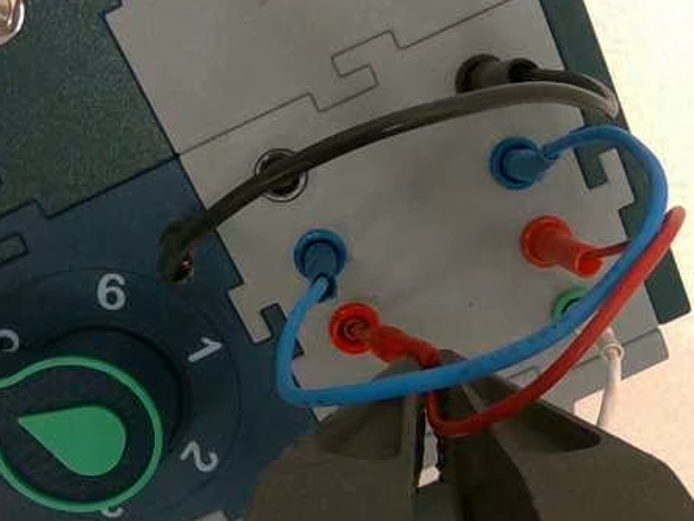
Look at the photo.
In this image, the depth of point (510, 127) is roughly 17.1 cm.
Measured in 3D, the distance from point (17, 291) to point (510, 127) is 13.6 cm.
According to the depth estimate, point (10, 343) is 18.2 cm from the camera.
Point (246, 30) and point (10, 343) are 10.3 cm apart.
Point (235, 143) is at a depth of 17.1 cm.
